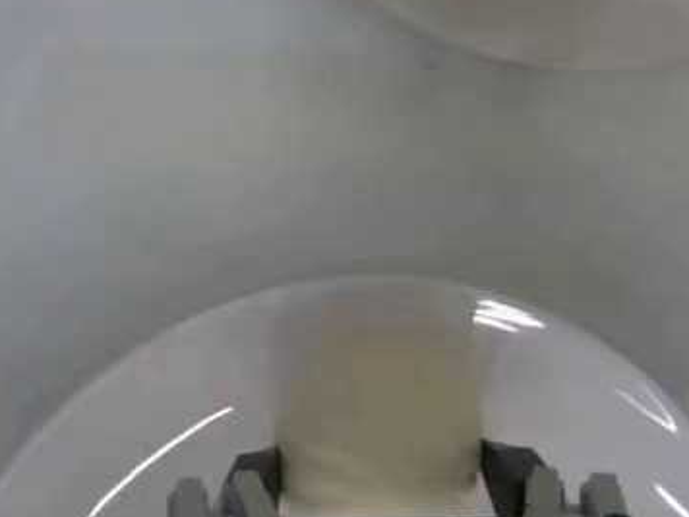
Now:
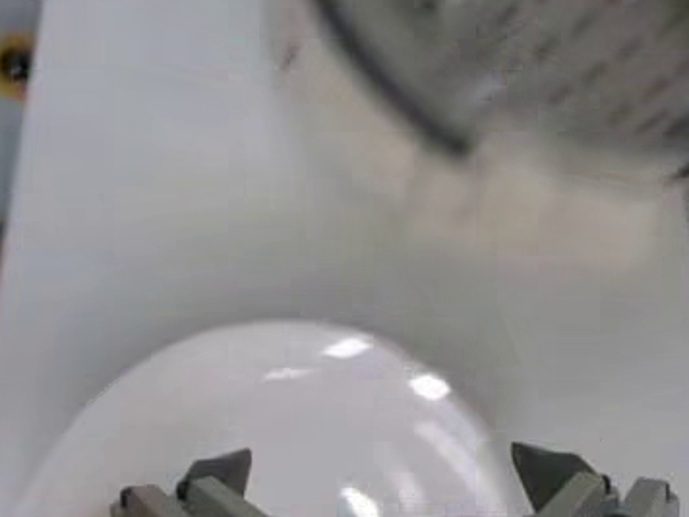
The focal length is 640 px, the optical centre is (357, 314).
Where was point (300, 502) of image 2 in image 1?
out of view
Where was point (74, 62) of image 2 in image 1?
out of view
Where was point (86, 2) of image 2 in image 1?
out of view
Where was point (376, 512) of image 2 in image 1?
out of view
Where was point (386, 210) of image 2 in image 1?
[465, 68]
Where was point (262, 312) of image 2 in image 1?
[283, 273]
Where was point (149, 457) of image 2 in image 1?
out of view
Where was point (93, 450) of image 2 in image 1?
out of view
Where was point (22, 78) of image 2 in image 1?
out of view
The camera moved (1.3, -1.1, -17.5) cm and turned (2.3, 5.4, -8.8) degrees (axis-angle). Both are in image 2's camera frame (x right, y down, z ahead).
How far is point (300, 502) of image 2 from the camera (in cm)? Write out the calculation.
Same point in image 1: out of view, so can't triangulate
Estimated depth ≈ 41.6 cm
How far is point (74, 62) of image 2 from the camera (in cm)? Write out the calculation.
Same point in image 1: out of view, so can't triangulate
Estimated depth ≈ 39.4 cm
